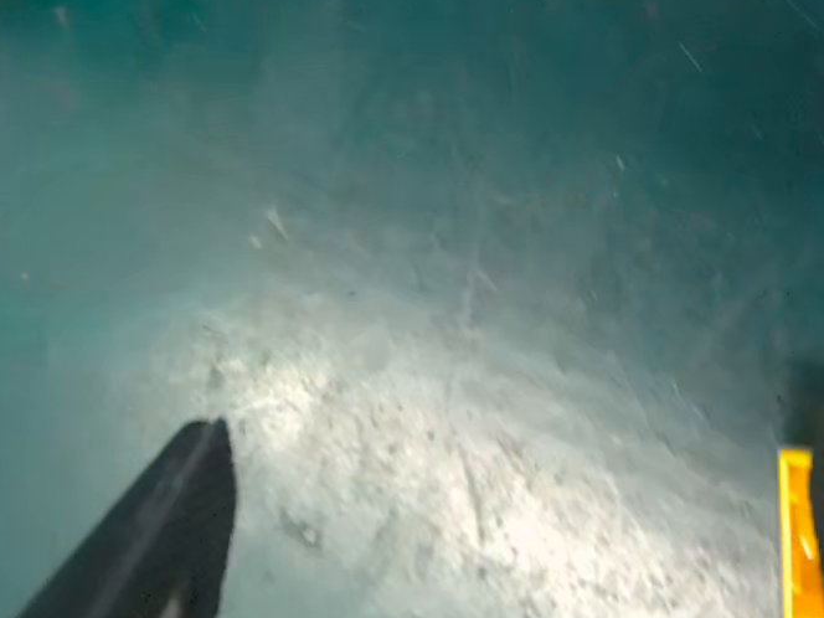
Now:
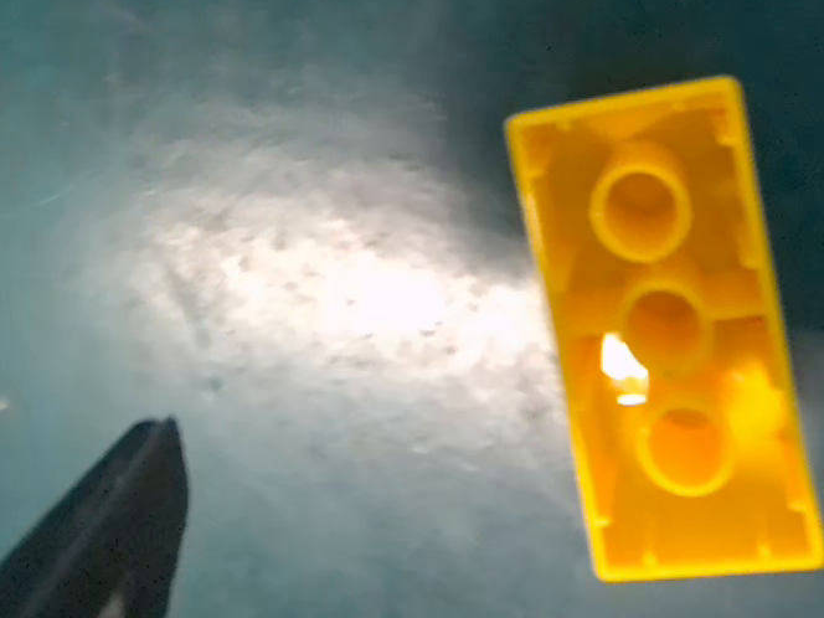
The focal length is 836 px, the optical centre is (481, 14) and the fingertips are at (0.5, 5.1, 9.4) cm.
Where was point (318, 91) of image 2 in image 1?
[614, 372]
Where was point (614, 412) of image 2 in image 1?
out of view
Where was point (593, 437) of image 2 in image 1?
out of view
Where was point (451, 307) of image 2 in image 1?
[682, 569]
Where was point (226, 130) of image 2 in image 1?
[538, 380]
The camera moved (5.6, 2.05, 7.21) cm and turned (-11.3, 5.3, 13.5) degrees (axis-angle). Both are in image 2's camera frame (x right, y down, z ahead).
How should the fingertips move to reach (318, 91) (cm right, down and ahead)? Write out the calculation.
Same point in image 1: (614, 372)
Lens distortion: small
Without the rotation = (614, 372) rotated by (11.3, -5.3, -13.5) degrees = (586, 159)
Shift in x = 586 - 318 = 268 px
Pixels from centre = 586 - 481 = 105 px
Depth = (focal length * move right - pixels from centre * move ahead) / shift = (836 * 5.6 - 105 * 7.21) / 268 = (4681.6 - 757.05) / 268 = 3924.55 / 268 = 14.6 cm
Right of the camera = (x - centre x) * depth / focal length = (318 - 481) * 14.6 / 836 = -2.8 cm
Down from the camera = (y - centre y) * depth / focal length = (91 - 14) * 14.6 / 836 = 1.3 cm
Offset = (right, down, depth) - fingertips = (-2.8, 1.3, 14.6) - (0.5, 5.1, 9.4) = (-3.3, -3.8, 5.2) cm
Would closing now pinch that exact spot? no
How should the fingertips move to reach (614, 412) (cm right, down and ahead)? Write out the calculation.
Same point in image 1: out of view, so can't triangulate
Depth: about 12.3 cm
Right of the camera: about 2.0 cm
Down from the camera: about 5.5 cm
Offset = (right, down, depth) - fingertips = (2.0, 5.5, 12.3) - (0.5, 5.1, 9.4) = (1.5, 0.4, 2.9) cm
Would closing now pinch that exact spot? no
